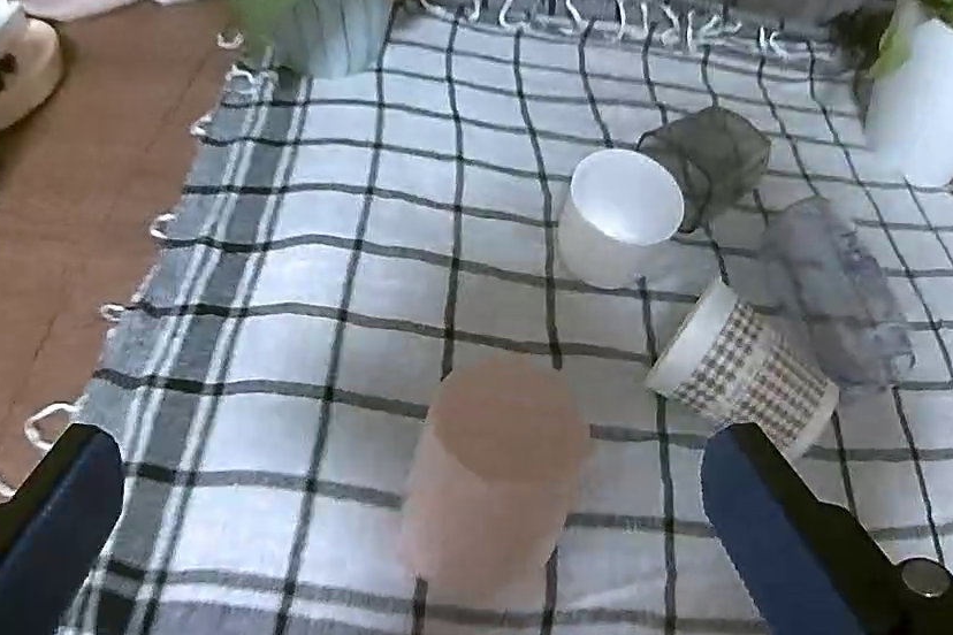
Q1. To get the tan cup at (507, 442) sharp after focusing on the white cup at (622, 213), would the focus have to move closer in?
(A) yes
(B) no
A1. (A) yes

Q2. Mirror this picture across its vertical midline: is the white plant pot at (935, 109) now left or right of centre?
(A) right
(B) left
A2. (B) left

